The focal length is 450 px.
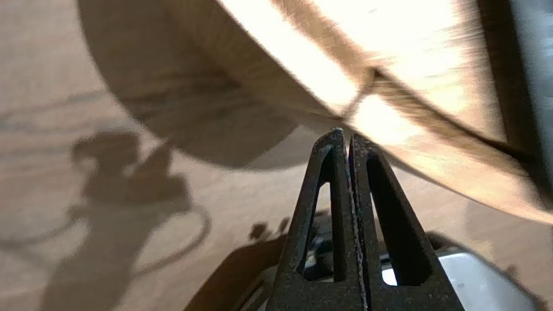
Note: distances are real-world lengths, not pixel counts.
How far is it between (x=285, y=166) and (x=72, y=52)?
369 millimetres

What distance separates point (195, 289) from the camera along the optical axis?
77.7 cm

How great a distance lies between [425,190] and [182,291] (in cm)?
46.1

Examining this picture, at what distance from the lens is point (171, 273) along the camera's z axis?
0.766 m

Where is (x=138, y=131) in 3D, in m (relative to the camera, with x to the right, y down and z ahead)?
(-0.212, -0.037, 0.725)

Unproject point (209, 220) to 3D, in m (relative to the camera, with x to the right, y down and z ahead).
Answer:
(-0.108, 0.108, 0.764)

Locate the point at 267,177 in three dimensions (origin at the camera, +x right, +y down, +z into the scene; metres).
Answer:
(-0.012, 0.036, 0.769)

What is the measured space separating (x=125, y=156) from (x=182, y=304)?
0.267 m

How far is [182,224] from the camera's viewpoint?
2.484 ft

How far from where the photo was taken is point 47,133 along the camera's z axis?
0.701 m

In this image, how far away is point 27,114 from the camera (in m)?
0.694

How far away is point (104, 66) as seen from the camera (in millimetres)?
704

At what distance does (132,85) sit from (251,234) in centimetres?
30.8

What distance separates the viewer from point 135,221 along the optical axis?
744mm

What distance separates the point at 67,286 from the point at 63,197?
0.145 metres

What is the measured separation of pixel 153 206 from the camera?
0.746 metres

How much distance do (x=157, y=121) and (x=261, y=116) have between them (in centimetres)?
16.4

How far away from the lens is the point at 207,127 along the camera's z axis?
0.741m
